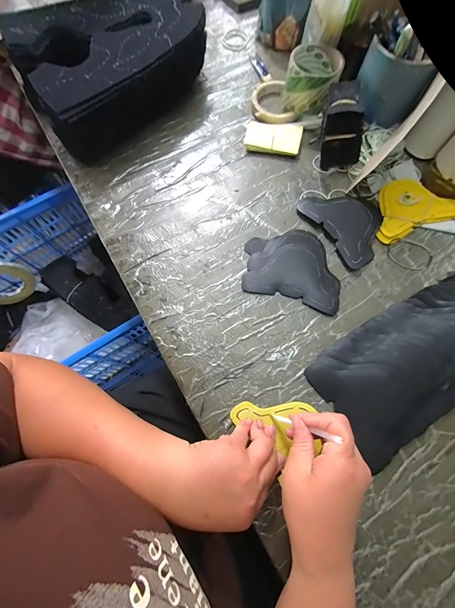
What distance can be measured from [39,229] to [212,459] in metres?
0.74

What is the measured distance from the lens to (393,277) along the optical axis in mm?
390

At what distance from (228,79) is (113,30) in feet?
0.69

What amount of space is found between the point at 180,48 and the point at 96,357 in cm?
60.4

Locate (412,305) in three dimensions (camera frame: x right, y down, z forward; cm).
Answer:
(25.3, 0.2, 36.7)

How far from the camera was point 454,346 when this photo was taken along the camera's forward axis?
0.33m

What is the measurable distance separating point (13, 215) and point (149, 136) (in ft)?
1.36

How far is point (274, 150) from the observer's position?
0.46 meters

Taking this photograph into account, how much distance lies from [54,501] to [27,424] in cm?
8.7

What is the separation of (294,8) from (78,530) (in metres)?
0.78

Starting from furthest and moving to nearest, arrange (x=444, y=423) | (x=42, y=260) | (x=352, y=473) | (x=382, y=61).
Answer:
(x=42, y=260) > (x=382, y=61) > (x=444, y=423) > (x=352, y=473)

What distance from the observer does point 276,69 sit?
53.0 cm

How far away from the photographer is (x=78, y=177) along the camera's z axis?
1.443 ft

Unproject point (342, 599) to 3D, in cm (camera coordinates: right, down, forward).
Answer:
(9.1, 23.3, 21.2)

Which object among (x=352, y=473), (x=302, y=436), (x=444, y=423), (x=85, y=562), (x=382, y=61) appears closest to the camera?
(x=85, y=562)

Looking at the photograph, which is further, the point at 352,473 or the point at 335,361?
the point at 335,361

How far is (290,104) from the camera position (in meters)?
0.47

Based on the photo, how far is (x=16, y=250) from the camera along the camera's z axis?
71.1 cm

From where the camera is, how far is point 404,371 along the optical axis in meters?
0.33

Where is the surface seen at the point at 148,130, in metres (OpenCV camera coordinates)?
(-0.137, -0.302, 0.468)

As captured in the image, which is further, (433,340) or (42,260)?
(42,260)

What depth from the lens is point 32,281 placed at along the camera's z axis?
77.3 cm

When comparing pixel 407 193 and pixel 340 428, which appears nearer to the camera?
pixel 340 428
